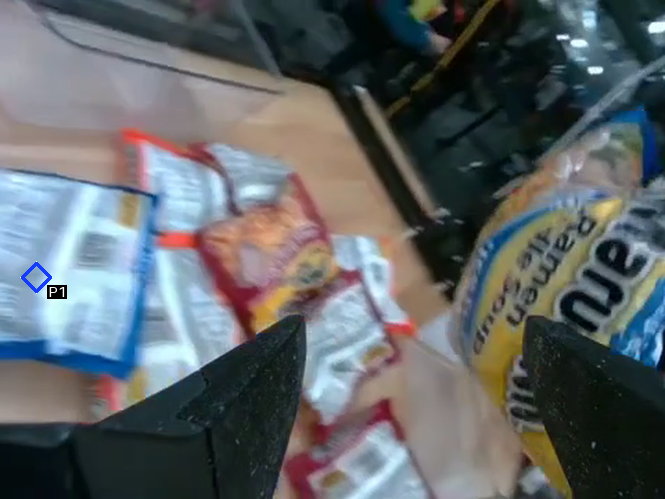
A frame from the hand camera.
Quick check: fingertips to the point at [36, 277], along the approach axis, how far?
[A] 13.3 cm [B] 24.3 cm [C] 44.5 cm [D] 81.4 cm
A
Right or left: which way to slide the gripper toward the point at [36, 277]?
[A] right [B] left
B
